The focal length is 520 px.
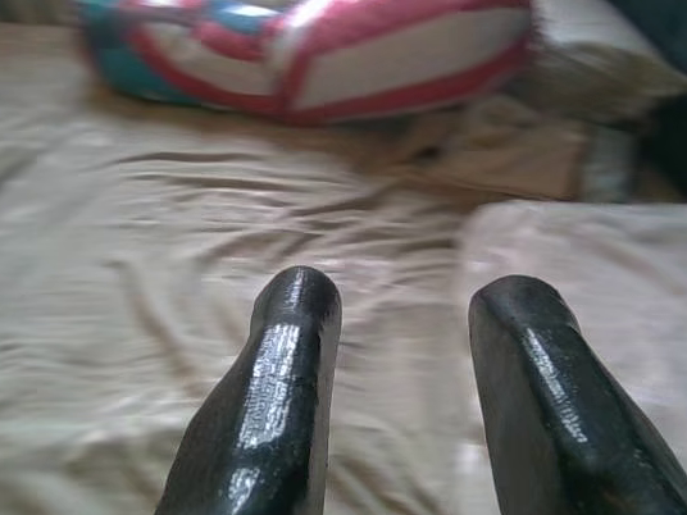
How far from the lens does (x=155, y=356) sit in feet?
1.753

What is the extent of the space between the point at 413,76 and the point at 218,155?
0.340 m

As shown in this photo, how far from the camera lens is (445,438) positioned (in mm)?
451

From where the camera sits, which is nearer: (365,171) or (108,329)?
(108,329)

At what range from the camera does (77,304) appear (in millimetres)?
597

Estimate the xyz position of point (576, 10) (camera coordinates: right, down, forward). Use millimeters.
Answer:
(400, -424, 867)

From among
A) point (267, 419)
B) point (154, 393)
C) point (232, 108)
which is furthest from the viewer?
point (232, 108)

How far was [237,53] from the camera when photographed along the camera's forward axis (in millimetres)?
893

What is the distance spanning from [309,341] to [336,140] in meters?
0.857

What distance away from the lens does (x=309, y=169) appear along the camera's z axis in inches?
32.86

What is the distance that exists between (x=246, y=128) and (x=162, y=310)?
17.81 inches

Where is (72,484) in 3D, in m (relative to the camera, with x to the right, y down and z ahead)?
(-0.222, 0.187, 0.422)

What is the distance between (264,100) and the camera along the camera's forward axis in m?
0.912

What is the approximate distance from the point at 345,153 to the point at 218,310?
400 millimetres

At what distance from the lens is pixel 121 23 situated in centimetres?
94.6

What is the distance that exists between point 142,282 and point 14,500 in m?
0.268

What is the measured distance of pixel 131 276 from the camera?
2.084 ft

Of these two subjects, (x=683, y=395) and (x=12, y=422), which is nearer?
(x=683, y=395)

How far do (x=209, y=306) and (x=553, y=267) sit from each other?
37.4 cm

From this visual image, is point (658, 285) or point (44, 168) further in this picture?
point (44, 168)

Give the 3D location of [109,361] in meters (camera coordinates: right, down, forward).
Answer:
(-0.238, 0.107, 0.531)

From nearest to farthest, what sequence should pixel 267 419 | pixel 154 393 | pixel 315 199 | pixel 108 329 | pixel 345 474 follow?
pixel 267 419
pixel 345 474
pixel 154 393
pixel 108 329
pixel 315 199

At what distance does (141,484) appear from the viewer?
16.62 inches
